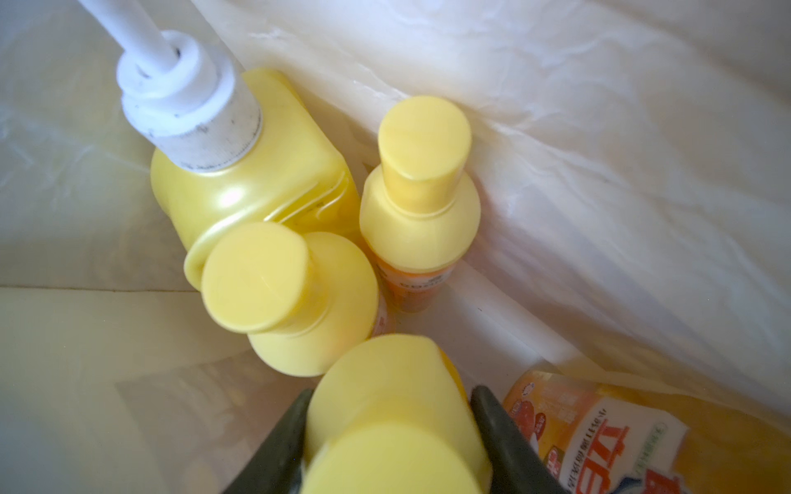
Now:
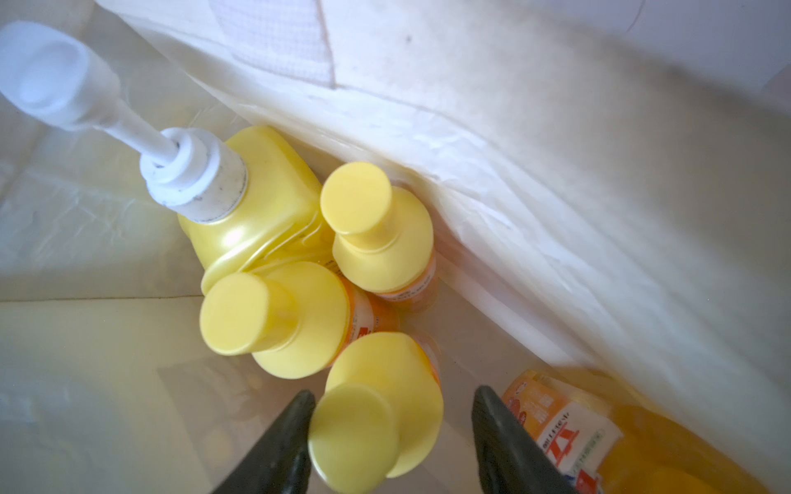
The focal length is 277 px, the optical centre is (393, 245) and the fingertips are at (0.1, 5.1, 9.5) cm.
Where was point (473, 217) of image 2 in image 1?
[545, 178]
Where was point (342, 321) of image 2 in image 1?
[374, 304]
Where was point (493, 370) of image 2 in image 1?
[493, 371]
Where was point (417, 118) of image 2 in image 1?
[547, 13]
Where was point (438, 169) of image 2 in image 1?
[538, 101]
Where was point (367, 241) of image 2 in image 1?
[427, 197]
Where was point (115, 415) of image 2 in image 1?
[58, 446]
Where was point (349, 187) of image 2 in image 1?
[418, 122]
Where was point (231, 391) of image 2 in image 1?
[212, 410]
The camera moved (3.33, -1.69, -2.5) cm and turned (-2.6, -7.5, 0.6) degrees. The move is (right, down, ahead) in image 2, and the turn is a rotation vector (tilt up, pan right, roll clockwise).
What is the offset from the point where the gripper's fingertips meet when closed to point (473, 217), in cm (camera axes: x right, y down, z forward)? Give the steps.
In image 1: (545, 178)
Lens distortion: small
Corrected for the turn = (545, 178) rotated by (2.6, 7.5, -0.6) degrees = (598, 156)
Disparity in x = 598 − 473 = 125 px
Pixels from centre = 598 − 393 = 205 px
Depth = (focal length × move right − pixels from centre × move ahead) / disparity = (277 × 3.33 − 205 × (-2.5)) / 125 = (922.41 − (-512.5)) / 125 = 1434.91 / 125 = 11.5 cm
Right of the camera = (x − centre x) × depth / focal length = (473 − 393) × 11.5 / 277 = 3.3 cm
Down from the camera = (y − centre y) × depth / focal length = (217 − 245) × 11.5 / 277 = -1.2 cm
Offset = (right, down, depth) − fingertips = (3.3, -1.2, 11.5) − (0.1, 5.1, 9.5) = (3.2, -6.3, 2.0) cm
If I closed now, would that point be between the fingertips? no
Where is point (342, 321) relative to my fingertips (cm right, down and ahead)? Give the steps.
In image 1: (374, 304)
Lens distortion: small
Corrected for the turn = (374, 304) rotated by (2.6, 7.5, -0.6) degrees = (411, 291)
Disparity in x = 411 − 342 = 69 px
Pixels from centre = 411 − 393 = 18 px
Depth = (focal length × move right − pixels from centre × move ahead) / disparity = (277 × 3.33 − 18 × (-2.5)) / 69 = (922.41 − (-45)) / 69 = 967.41 / 69 = 14.0 cm
Right of the camera ≈ -2.6 cm
Down from the camera ≈ 3.6 cm
Offset = (right, down, depth) − fingertips = (-2.6, 3.6, 14.0) − (0.1, 5.1, 9.5) = (-2.7, -1.5, 4.5) cm
If I closed now, would that point be between the fingertips? no
